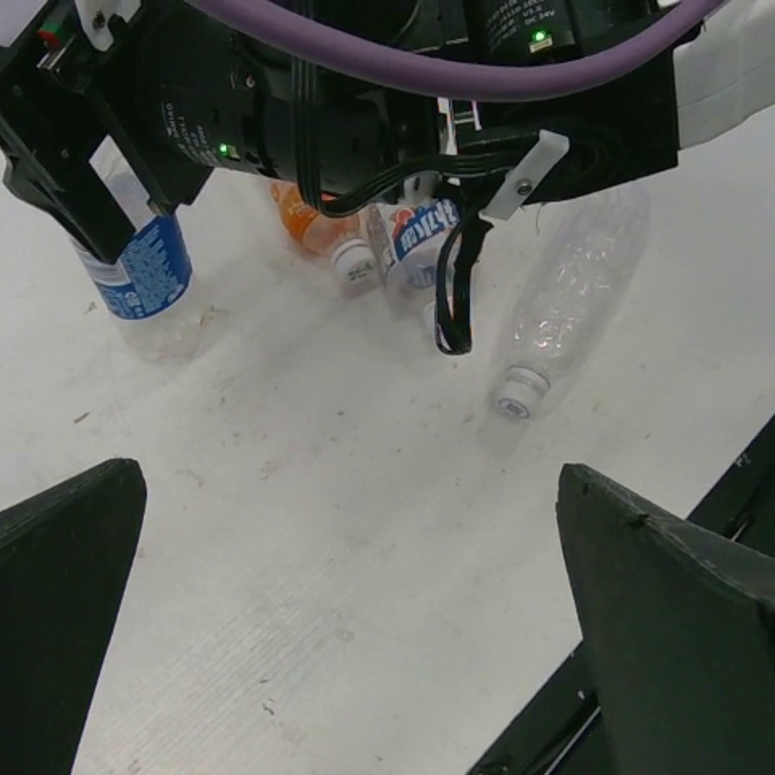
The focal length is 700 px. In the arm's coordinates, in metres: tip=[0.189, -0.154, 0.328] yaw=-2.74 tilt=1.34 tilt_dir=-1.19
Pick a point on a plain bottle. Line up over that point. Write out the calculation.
Plain bottle: pixel (583, 273)
Where the gripper would land: (330, 647)
Error right in the image ≈ 0.188 m
Error up in the image ≈ 0.278 m
Image right, in the arm's axes = (cos(yaw), sin(yaw)) = (cos(-2.74), sin(-2.74)) = (-0.920, -0.391)
Image up, in the arm's axes = (-sin(yaw), cos(yaw)) = (0.391, -0.920)
Move = error right × image right + error up × image up = 0.188 × (-0.920, -0.391) + 0.278 × (0.391, -0.920) = (-0.064, -0.329) m
Goal = tip + move = (0.189, -0.154) + (-0.064, -0.329) = (0.125, -0.483) m
Length of the move = √((-0.064)² + (-0.329)²) = 0.335 m
Lined up before the move (within 0.02 m)? 0.335 ≥ 0.02, so no
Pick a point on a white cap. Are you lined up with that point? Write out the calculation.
White cap: pixel (520, 391)
Where the gripper would land: (330, 647)
Error right in the image ≈ 0.123 m
Error up in the image ≈ 0.164 m
Image right, in the arm's axes = (cos(yaw), sin(yaw)) = (cos(-2.74), sin(-2.74)) = (-0.920, -0.391)
Image up, in the arm's axes = (-sin(yaw), cos(yaw)) = (0.391, -0.920)
Move = error right × image right + error up × image up = 0.123 × (-0.920, -0.391) + 0.164 × (0.391, -0.920) = (-0.049, -0.199) m
Goal = tip + move = (0.189, -0.154) + (-0.049, -0.199) = (0.140, -0.353) m
Length of the move = √((-0.049)² + (-0.199)²) = 0.205 m
Lined up (within 0.02 m)? 0.205 ≥ 0.02, so no
